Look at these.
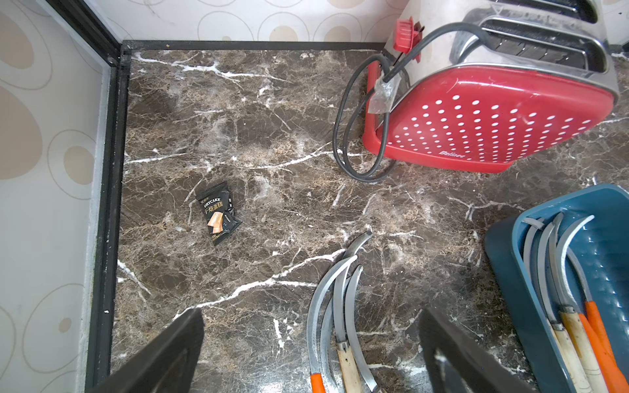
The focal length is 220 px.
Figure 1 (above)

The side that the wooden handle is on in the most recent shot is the right.
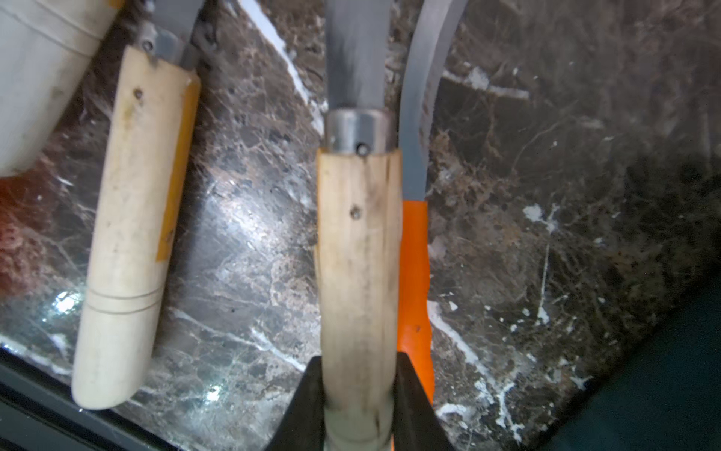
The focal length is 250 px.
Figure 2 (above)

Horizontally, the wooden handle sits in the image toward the left.
